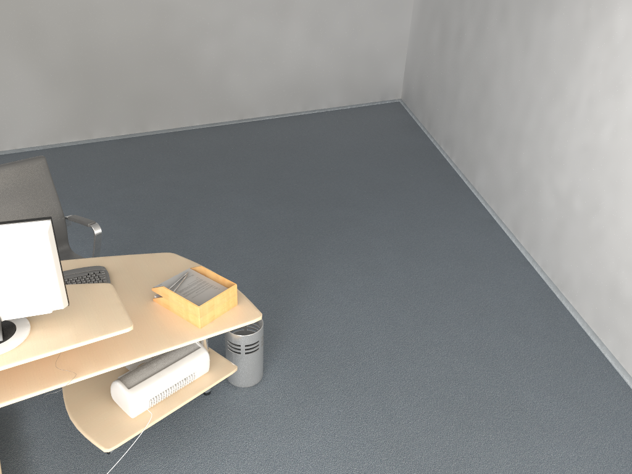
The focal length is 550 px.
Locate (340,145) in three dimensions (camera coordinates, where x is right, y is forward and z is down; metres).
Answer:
(0.29, 6.52, -1.09)

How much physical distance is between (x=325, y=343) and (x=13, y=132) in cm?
434

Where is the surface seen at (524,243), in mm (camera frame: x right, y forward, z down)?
(1723, 4514, 53)

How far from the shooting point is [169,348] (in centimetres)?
221

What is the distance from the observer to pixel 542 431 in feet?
9.44

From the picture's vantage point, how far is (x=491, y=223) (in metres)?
4.94

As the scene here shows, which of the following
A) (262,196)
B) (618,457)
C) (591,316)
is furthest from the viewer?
(262,196)

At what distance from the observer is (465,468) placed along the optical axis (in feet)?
8.70

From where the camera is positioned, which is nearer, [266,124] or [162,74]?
[162,74]

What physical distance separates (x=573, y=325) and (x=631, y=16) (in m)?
1.96

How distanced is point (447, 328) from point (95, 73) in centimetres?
462

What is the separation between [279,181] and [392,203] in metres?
1.17

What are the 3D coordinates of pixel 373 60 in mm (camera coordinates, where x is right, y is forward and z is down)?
(820, 7782, -2514)

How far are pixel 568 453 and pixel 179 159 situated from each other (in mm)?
4564

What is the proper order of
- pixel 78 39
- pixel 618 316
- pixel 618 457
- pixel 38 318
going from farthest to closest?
pixel 78 39
pixel 618 316
pixel 618 457
pixel 38 318

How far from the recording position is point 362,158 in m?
6.17

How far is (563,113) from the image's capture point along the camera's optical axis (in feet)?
13.0

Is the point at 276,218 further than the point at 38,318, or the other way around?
the point at 276,218

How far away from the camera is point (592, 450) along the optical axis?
2.78m

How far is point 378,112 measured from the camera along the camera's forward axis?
25.5ft

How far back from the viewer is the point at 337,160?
6078 mm

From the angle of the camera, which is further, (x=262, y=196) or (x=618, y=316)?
(x=262, y=196)

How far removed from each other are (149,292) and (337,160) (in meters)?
3.86
